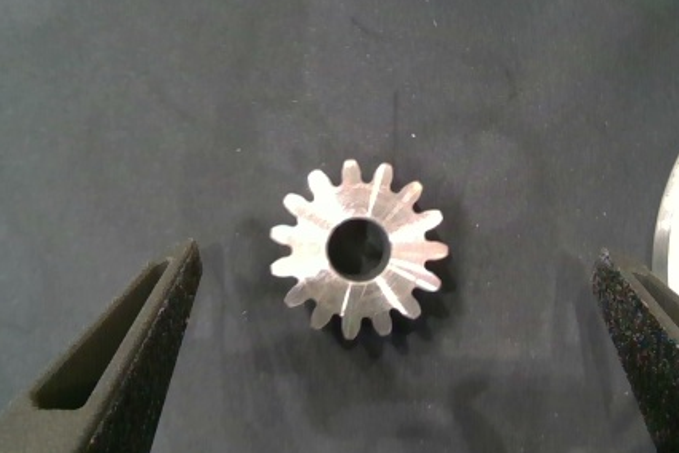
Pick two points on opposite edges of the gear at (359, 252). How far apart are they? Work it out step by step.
Real size: about 3.8 cm
Edge pixels: (359, 168), (359, 329)
Apparent size = 329 - 168 = 161 px
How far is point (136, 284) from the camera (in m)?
0.11
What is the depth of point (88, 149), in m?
0.14
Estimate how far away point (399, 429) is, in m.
0.15
